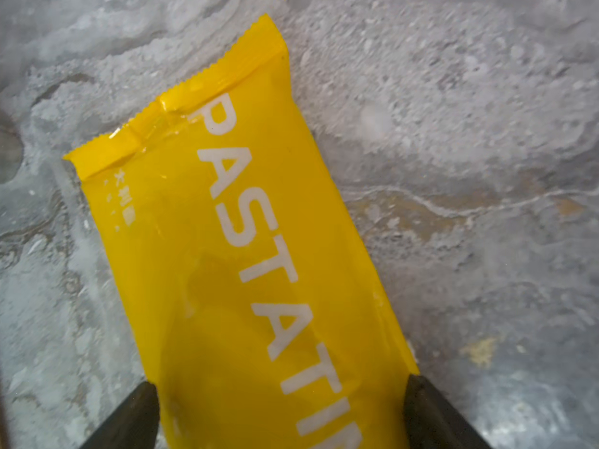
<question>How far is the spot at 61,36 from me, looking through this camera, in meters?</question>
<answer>0.144m.</answer>
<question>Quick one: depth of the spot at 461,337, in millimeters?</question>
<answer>105mm.</answer>
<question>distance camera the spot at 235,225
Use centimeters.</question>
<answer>10.5cm.</answer>
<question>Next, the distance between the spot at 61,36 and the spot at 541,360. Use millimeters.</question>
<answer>226mm.</answer>
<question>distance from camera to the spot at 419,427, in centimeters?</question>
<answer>9.0cm.</answer>
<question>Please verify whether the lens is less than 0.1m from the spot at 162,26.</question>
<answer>No.</answer>
